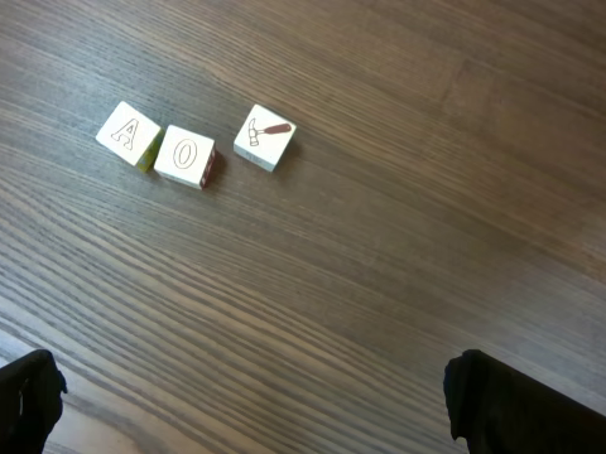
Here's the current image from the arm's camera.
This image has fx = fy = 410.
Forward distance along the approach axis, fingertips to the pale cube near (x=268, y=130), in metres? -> About 0.188 m.
